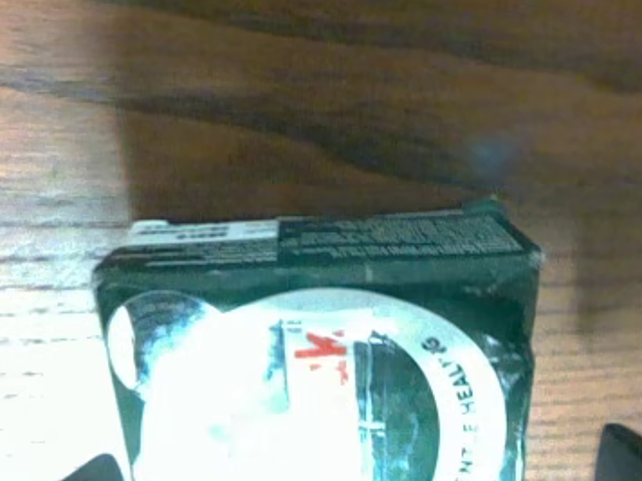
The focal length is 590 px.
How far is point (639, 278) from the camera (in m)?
0.109
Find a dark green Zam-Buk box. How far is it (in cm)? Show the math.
Pixel: (320, 337)
Endpoints: (121, 414), (528, 390)
Apparent span = sqrt((528 - 121)^2 + (414 - 390)^2) = 408 px
Physical span: about 5.9 cm
Depth = focal length * physical span / apparent span = 590 * 5.9 / 408 = 8.5 cm
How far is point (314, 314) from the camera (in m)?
0.078
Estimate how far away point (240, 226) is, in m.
0.095
